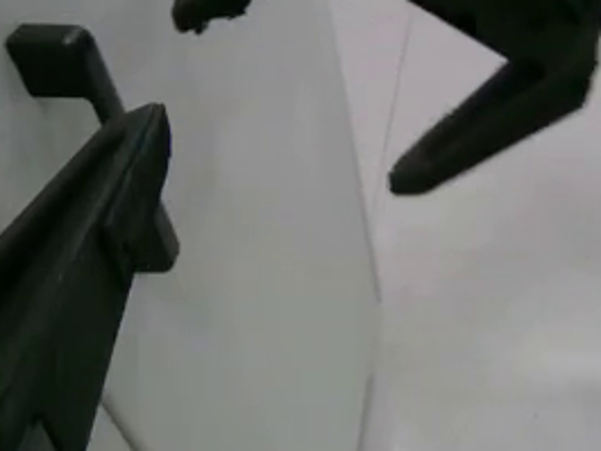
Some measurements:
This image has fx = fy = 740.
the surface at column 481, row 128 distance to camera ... 24.6 centimeters.
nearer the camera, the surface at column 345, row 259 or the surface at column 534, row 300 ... The surface at column 345, row 259.
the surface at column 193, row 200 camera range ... 37.5 centimeters.
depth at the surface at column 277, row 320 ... 50.6 centimeters.
